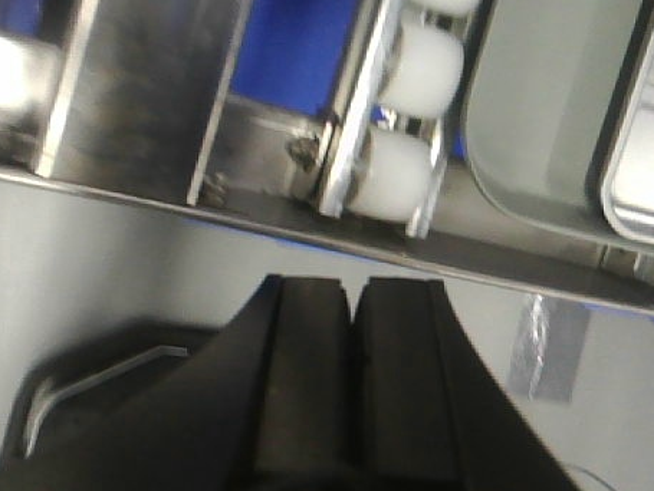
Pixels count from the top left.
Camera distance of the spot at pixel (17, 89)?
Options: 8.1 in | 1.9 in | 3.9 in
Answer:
8.1 in
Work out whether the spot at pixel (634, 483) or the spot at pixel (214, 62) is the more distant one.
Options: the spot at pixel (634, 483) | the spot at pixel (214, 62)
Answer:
the spot at pixel (634, 483)
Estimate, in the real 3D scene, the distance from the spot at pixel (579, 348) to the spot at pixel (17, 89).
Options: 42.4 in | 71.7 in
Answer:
42.4 in
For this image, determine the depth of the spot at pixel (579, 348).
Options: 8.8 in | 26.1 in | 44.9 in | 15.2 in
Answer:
44.9 in
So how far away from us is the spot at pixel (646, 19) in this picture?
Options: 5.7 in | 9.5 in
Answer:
9.5 in
